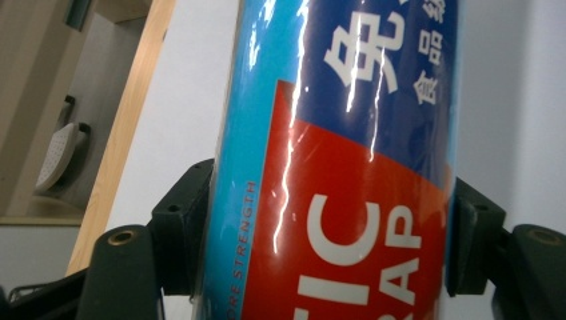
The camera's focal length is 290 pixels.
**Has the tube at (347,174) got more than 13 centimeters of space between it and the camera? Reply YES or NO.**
NO.

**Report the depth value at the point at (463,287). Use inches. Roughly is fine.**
3 inches.

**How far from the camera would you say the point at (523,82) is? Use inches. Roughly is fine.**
7 inches.

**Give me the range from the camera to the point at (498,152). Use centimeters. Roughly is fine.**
18 centimeters.

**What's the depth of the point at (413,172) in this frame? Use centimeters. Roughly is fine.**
6 centimeters.

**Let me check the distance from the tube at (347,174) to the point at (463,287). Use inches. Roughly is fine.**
2 inches.

